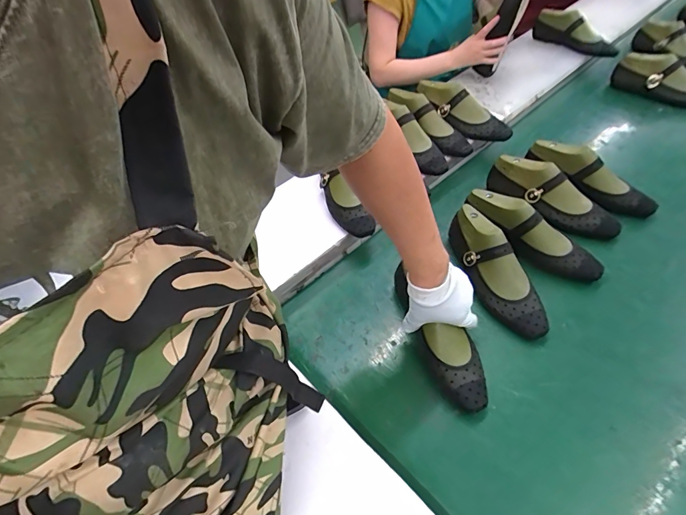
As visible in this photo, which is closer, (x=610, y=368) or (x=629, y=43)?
(x=610, y=368)

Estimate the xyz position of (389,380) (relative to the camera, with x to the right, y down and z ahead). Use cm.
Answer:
(7.7, 20.5, 63.3)

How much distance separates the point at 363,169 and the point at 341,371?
0.350m

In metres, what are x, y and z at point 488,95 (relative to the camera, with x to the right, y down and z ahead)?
(0.448, -0.498, 1.170)

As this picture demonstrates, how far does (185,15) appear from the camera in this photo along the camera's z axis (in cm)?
19.3

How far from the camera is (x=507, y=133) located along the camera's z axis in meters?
0.967

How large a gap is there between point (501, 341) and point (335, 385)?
0.990 ft

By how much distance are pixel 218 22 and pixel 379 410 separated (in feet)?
1.816

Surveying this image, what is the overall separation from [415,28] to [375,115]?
3.395 feet

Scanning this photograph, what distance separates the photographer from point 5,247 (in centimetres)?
17.4

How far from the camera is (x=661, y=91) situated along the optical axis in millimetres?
1179

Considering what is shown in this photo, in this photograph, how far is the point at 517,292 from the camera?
0.679m

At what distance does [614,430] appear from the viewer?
1.811ft

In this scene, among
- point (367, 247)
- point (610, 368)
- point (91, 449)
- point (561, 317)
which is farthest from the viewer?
point (367, 247)

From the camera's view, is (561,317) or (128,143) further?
(561,317)

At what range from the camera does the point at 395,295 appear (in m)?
0.748

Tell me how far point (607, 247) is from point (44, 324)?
0.895 meters

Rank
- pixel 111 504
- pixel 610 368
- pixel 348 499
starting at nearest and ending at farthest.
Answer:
1. pixel 111 504
2. pixel 348 499
3. pixel 610 368

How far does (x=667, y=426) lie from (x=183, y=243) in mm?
696

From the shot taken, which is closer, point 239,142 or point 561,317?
point 239,142

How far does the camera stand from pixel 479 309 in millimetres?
706

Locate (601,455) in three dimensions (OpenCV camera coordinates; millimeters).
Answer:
(360, 277, 529)

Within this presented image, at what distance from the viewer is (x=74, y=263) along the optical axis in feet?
0.629
